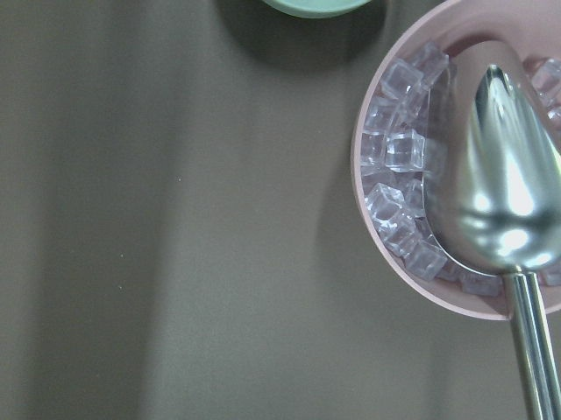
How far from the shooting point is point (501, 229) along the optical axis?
241 mm

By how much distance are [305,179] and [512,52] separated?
0.167 meters

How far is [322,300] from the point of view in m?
0.335

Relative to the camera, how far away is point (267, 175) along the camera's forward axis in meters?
0.323

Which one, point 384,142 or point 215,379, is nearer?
point 384,142

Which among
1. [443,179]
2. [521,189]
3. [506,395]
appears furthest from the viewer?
[506,395]

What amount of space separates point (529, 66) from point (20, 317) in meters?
0.424

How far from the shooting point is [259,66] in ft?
1.037

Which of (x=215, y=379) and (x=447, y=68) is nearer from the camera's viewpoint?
(x=447, y=68)

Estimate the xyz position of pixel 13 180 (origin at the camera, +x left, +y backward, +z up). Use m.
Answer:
(0.204, -0.307, 0.021)

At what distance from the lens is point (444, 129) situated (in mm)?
268

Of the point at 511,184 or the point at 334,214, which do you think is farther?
the point at 334,214

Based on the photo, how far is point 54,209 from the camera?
12.27 inches

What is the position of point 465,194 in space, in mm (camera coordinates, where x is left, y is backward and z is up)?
(-114, -252, 9)

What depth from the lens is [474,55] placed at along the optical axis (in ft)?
0.869

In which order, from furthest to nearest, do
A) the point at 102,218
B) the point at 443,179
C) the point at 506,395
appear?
the point at 506,395, the point at 102,218, the point at 443,179

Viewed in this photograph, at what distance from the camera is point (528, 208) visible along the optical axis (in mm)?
237

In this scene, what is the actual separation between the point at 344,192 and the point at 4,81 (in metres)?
0.272

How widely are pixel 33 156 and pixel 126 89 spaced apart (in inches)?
3.41

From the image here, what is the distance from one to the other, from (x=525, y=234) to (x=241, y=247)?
19.7cm

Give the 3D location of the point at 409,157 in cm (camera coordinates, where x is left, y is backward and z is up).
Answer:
(-8.6, -27.3, 3.5)

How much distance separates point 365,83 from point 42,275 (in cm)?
29.6

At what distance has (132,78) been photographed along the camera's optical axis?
0.309 metres
